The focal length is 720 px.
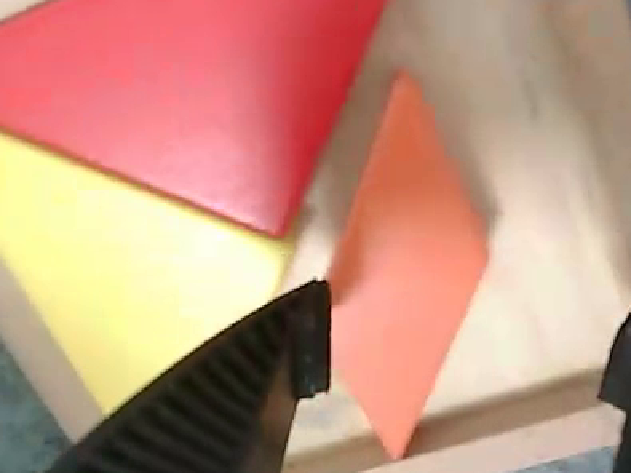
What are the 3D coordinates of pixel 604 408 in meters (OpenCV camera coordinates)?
(0.058, 0.035, 0.144)

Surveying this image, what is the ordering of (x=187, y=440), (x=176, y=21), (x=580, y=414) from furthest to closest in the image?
1. (x=580, y=414)
2. (x=176, y=21)
3. (x=187, y=440)

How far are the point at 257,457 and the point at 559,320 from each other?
0.229 ft

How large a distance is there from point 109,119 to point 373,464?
0.090 metres

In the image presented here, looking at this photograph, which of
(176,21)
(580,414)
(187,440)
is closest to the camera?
(187,440)

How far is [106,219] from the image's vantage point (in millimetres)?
140

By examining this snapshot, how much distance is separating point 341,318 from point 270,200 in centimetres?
2.6

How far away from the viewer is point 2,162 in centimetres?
13.8

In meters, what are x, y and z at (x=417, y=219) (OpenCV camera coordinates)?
(0.018, -0.003, 0.129)

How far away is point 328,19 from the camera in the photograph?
0.118 meters

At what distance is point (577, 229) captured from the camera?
127 mm

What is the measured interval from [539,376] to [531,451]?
18 millimetres

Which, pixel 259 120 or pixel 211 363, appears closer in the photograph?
pixel 211 363

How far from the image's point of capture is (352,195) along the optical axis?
0.436 feet

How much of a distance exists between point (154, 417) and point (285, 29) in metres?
0.064

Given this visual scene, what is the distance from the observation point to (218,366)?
0.105m

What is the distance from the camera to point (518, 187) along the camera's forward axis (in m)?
0.124

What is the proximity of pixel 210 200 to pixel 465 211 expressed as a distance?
4.7 cm

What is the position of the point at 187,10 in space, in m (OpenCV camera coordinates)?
(-0.021, -0.038, 0.121)

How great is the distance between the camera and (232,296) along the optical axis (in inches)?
5.61

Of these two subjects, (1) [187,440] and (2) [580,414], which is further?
(2) [580,414]

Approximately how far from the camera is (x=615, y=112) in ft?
0.374
